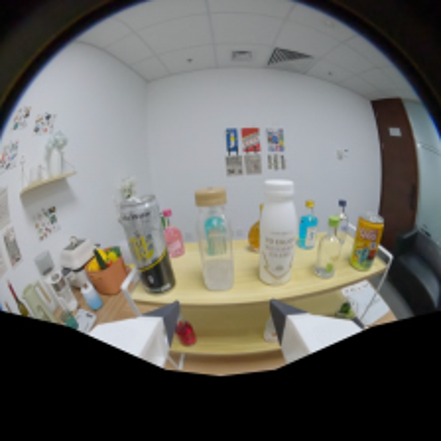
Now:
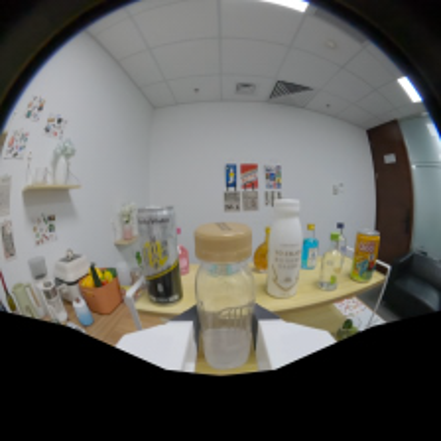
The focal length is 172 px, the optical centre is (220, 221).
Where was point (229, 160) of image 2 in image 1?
[229, 125]
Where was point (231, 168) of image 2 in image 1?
[231, 132]
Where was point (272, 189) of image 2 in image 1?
[275, 153]
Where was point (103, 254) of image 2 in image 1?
[107, 233]
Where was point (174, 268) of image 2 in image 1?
[162, 259]
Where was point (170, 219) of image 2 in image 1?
[151, 212]
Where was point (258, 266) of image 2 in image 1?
[253, 245]
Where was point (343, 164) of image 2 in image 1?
[347, 130]
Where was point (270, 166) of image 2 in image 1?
[272, 129]
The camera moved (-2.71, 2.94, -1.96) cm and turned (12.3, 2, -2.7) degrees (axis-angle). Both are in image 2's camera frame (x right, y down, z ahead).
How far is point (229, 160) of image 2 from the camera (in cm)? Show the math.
In image 1: (229, 125)
Lens distortion: too large to triangulate
Estimated depth ≈ 197.5 cm
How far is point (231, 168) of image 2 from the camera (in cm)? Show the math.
In image 1: (231, 132)
Lens distortion: too large to triangulate
Estimated depth ≈ 198.6 cm
